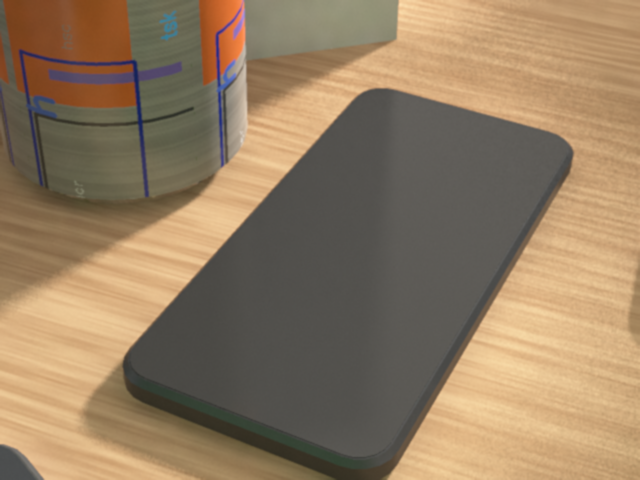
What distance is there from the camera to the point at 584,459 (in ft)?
0.948

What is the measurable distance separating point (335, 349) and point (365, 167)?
0.078 metres

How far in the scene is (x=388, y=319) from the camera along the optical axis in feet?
1.029

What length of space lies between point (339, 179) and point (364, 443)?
0.102 metres

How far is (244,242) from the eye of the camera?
0.337 metres

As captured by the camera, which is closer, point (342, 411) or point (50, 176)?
point (342, 411)

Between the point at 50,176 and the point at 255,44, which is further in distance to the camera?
the point at 255,44

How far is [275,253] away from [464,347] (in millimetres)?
58

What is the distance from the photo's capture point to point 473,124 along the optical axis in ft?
1.259

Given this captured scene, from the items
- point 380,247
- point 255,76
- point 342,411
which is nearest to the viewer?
point 342,411

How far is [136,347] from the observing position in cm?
30.4

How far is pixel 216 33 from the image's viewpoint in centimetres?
34.0

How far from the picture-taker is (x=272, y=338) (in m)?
0.307

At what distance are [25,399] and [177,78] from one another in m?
0.096

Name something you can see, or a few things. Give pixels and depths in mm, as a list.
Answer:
- phone (353, 284): 324 mm

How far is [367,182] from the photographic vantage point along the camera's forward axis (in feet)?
1.179

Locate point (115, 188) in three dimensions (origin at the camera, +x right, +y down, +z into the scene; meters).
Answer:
(-0.058, -0.015, 0.352)

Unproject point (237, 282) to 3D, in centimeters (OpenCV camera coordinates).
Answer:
(-2.2, 1.1, 32.4)
